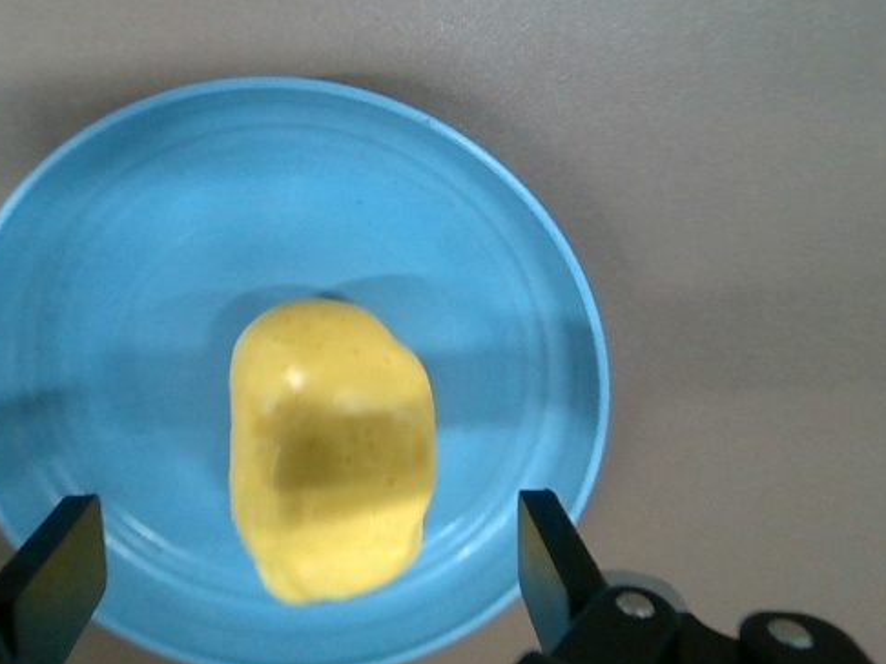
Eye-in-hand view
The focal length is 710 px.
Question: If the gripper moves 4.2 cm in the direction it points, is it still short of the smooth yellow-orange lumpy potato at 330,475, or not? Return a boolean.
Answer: False

